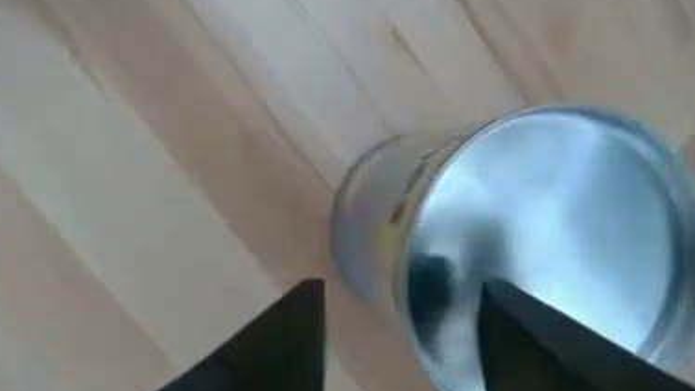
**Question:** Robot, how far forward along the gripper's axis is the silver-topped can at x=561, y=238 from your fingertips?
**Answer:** Approximately 0.4 in

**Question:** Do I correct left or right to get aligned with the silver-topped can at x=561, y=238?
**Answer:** Right

